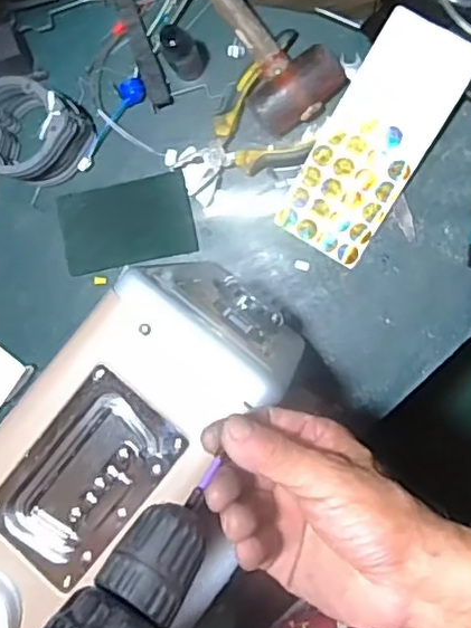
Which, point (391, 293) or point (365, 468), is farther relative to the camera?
point (391, 293)

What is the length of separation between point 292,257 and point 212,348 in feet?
0.898

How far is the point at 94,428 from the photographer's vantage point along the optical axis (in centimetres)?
45.8

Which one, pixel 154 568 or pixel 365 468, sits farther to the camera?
pixel 365 468

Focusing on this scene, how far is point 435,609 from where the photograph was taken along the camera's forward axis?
34.0 cm

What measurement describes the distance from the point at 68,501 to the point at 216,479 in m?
0.157

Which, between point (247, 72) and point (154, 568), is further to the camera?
point (247, 72)

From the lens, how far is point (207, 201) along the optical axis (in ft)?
2.247

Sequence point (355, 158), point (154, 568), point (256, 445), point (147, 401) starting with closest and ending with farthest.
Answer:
point (154, 568) < point (256, 445) < point (147, 401) < point (355, 158)

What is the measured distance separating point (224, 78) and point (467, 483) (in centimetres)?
75.1

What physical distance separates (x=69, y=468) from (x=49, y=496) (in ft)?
0.079

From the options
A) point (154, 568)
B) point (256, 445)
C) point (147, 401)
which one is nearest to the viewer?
point (154, 568)

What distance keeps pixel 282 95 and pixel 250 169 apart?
0.086 metres

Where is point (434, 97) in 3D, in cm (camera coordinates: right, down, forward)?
(19.6, -21.2, 61.1)

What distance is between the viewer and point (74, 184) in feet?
2.308

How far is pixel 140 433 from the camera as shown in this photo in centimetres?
44.3

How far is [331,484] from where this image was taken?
34.2cm

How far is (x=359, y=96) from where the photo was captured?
2.077 ft

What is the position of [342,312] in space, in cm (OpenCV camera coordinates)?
(11.3, -0.3, 68.2)

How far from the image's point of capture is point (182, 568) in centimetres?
31.4

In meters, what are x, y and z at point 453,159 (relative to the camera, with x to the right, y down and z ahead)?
(0.225, -0.160, 0.650)

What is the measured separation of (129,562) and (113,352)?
0.158 meters

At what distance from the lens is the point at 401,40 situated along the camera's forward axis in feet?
1.979
